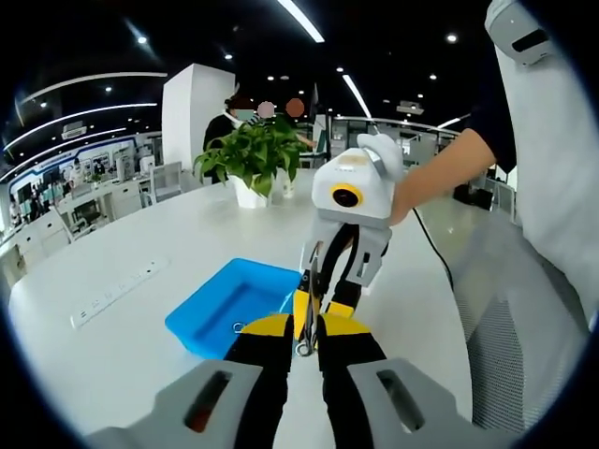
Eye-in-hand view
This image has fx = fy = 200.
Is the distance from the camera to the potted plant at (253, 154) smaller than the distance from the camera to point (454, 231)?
Yes.
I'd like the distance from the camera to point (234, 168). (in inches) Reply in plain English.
The camera sees point (234, 168) at a depth of 22.2 in.
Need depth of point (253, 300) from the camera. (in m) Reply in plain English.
Point (253, 300) is at a depth of 0.287 m.
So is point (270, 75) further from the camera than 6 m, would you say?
No.
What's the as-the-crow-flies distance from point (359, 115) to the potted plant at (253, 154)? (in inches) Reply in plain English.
Point (359, 115) and the potted plant at (253, 154) sit about 220.6 in from each other.
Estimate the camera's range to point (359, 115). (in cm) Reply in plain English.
Measured from the camera, point (359, 115) is 495.0 cm away.
